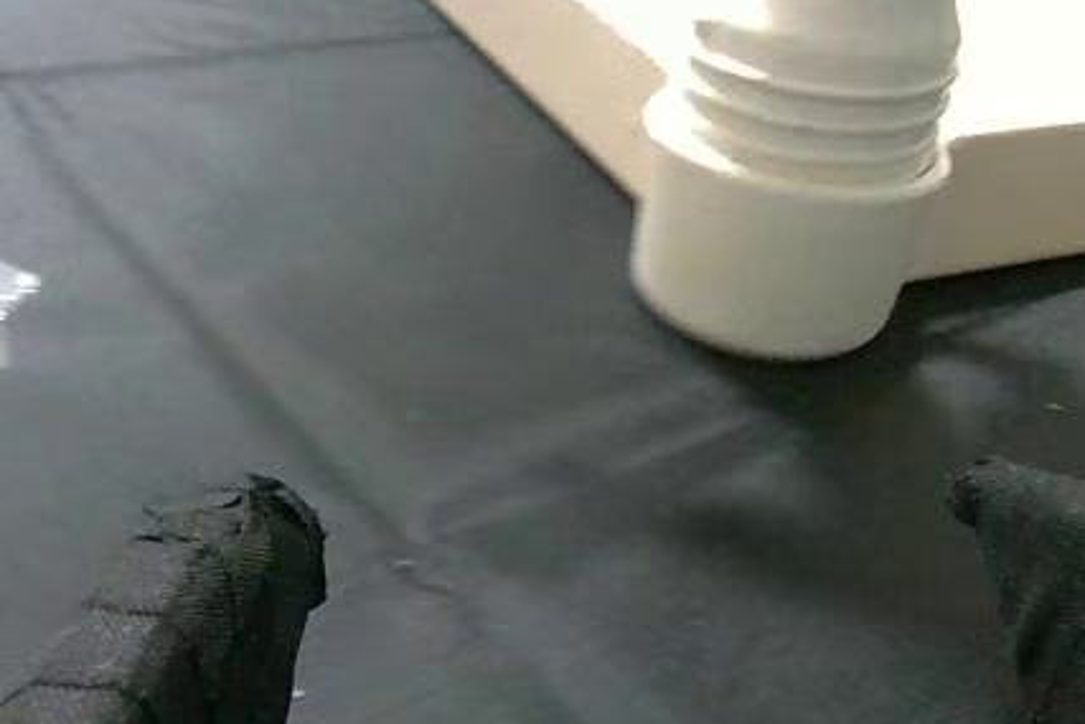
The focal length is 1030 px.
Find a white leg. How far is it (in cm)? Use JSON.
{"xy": [799, 179], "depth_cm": 17.3}
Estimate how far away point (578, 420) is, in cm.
17.0
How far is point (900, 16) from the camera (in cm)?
15.8
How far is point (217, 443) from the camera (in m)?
0.156
